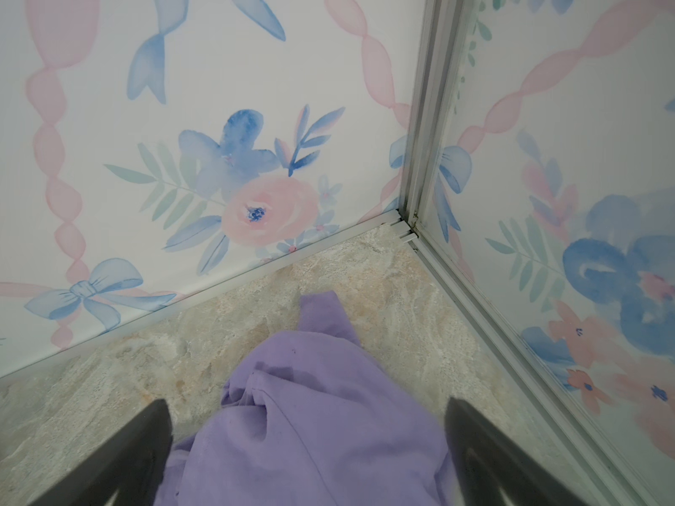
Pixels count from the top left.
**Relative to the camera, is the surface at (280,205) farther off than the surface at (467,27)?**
Yes.

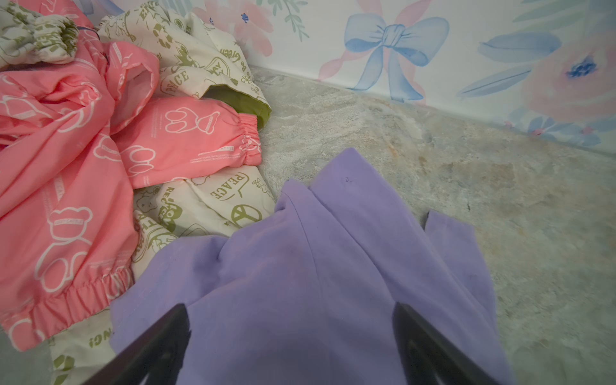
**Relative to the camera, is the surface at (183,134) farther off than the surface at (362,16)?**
No.

